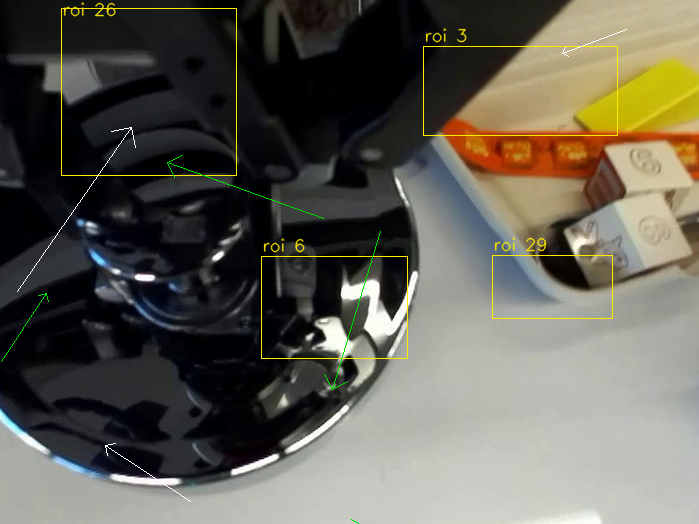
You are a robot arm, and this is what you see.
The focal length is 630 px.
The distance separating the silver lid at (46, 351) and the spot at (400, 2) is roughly 5 in.
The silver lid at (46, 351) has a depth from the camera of 6 in.
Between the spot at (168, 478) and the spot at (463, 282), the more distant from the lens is the spot at (463, 282).
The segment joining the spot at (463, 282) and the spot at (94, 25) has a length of 9 in.
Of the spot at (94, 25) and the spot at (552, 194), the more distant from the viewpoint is the spot at (552, 194).
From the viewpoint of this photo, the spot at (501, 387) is 11 in away.
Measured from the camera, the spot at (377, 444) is 10 in away.
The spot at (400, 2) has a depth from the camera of 4 in.
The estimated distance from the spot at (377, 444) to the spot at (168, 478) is 5 in.
